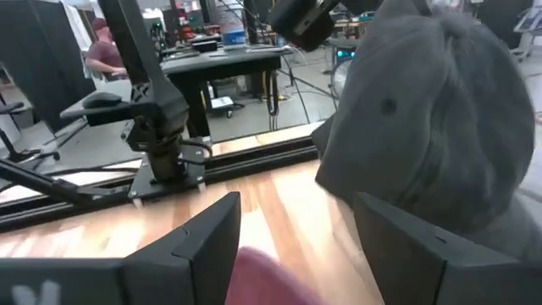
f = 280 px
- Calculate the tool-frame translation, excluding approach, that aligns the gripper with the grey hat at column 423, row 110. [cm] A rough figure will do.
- Right 8 centimeters and up 2 centimeters
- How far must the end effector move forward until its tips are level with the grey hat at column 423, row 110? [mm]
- 72 millimeters
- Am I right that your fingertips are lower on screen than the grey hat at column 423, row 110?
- Yes
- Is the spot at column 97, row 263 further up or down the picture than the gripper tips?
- Down
